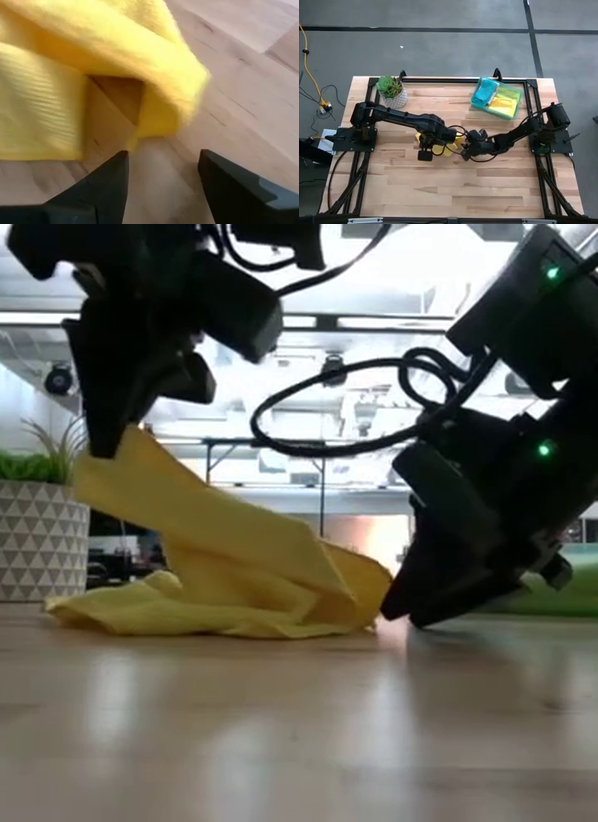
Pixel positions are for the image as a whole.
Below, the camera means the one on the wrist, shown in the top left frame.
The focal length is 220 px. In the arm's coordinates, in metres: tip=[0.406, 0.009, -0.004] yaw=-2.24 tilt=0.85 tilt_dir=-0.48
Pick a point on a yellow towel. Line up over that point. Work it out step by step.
Yellow towel: at (75, 61)
Where the gripper would land: (168, 162)
Error right in the image ≈ -0.040 m
Error up in the image ≈ 0.044 m
Image right, in the arm's axes = (cos(yaw), sin(yaw)) = (cos(-2.24), sin(-2.24)) = (-0.620, -0.784)
Image up, in the arm's axes = (-sin(yaw), cos(yaw)) = (0.784, -0.620)
Move = error right × image right + error up × image up = -0.040 × (-0.620, -0.784) + 0.044 × (0.784, -0.620) = (0.059, 0.004) m
Target = tip + move = (0.406, 0.009) + (0.059, 0.004) = (0.465, 0.013) m
Distance to move = √(0.059² + 0.004²) = 0.059 m
Lined up before moving (within 0.02 m)? 0.059 ≥ 0.02, so no
